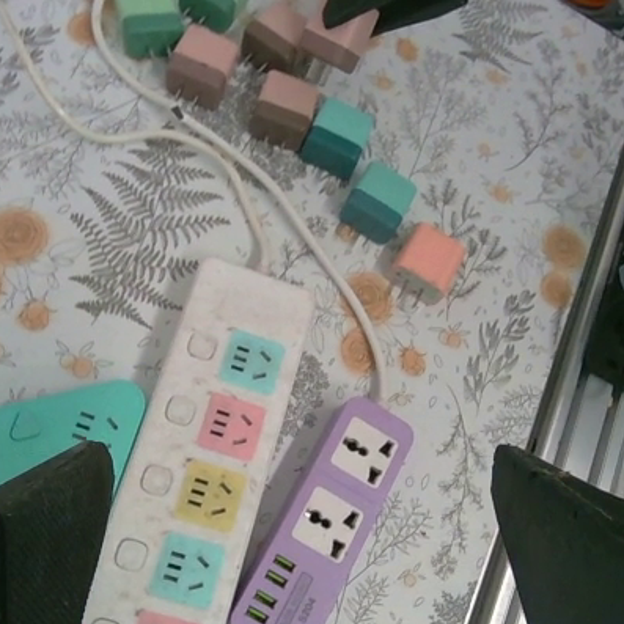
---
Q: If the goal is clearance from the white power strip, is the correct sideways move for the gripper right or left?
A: right
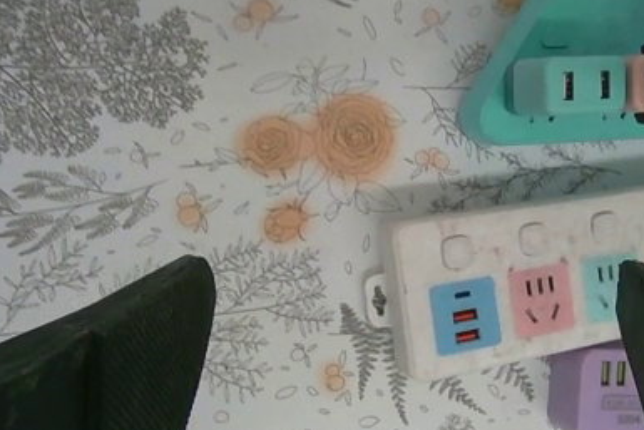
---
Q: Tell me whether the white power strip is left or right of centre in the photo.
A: right
